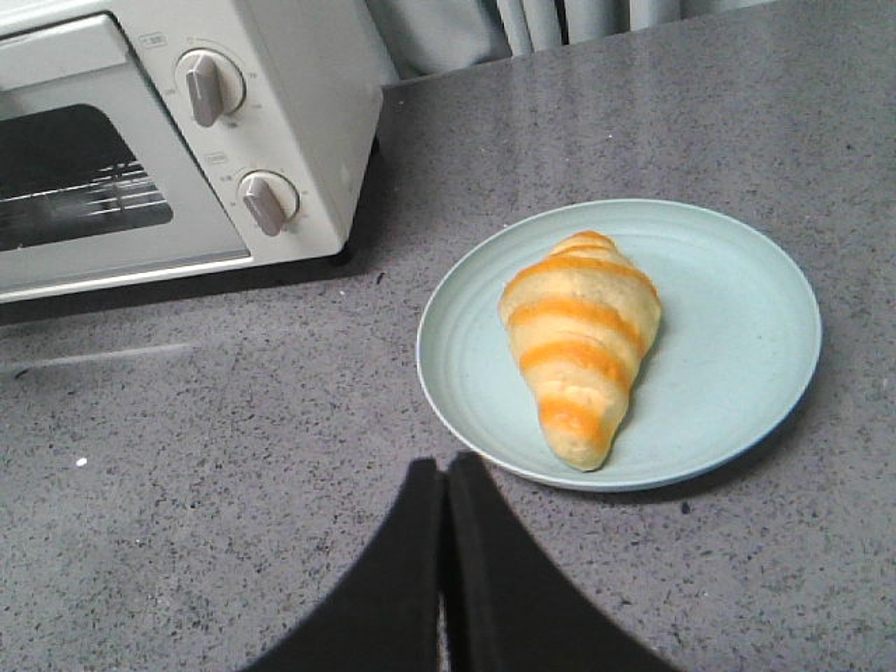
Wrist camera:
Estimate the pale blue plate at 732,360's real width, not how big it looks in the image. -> I'd estimate 19.6 centimetres.
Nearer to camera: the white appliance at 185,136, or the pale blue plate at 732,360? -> The pale blue plate sits closer.
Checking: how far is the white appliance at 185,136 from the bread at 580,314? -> My estimate is 25.1 centimetres.
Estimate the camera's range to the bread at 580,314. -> Somewhere near 33.5 centimetres.
